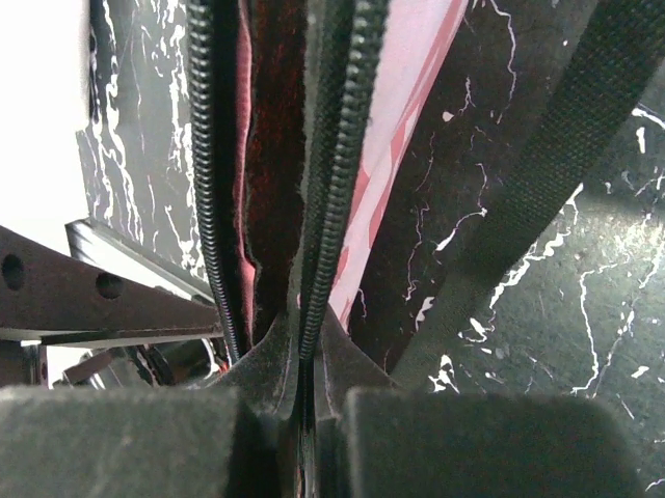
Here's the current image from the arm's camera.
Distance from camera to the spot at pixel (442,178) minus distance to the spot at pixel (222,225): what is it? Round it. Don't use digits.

seventeen centimetres

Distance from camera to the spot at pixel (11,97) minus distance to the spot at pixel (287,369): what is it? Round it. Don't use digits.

forty-three centimetres

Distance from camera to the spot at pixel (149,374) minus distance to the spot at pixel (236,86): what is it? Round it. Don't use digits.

thirty-four centimetres

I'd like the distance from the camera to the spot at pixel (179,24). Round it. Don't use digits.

thirty-six centimetres

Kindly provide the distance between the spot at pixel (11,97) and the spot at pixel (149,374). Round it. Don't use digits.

thirty-nine centimetres

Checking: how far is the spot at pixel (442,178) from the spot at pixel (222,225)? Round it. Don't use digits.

twenty centimetres

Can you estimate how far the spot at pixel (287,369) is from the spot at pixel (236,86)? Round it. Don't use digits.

five centimetres

